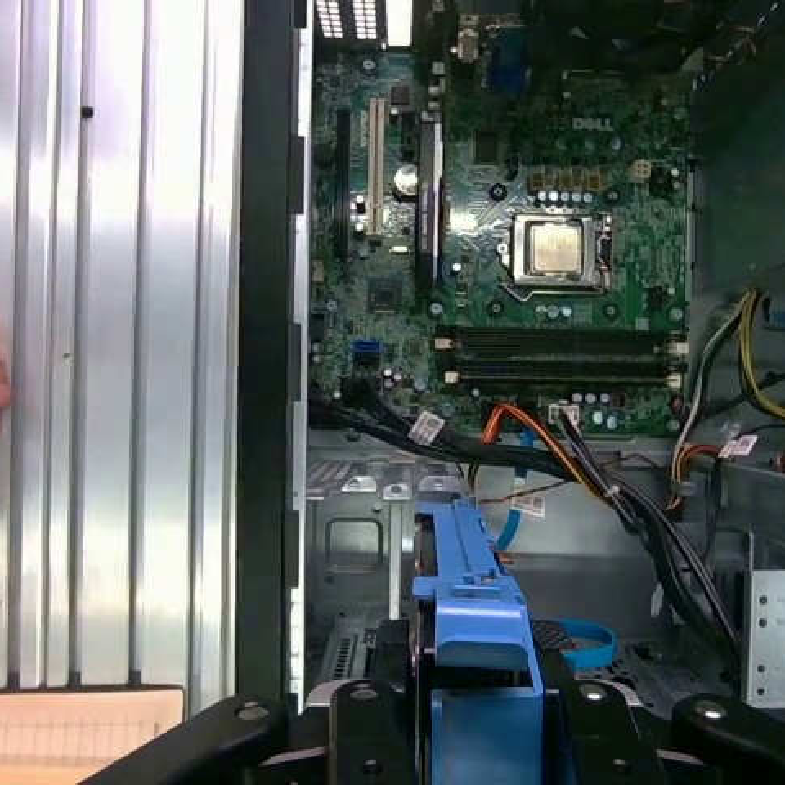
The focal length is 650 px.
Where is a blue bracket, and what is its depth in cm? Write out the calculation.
Location: (488, 728)
Edges: (435, 648), (532, 638)
Apparent size = √((532 - 435)² + (648 - 638)²) = 98 px
Physical size ≈ 1.9 cm
Distance from the camera = focal length · physical size / apparent size = 650 · 1.9 / 98 = 12.6 cm
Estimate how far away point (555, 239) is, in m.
0.417
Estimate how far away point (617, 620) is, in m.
0.444
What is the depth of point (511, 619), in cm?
12.8
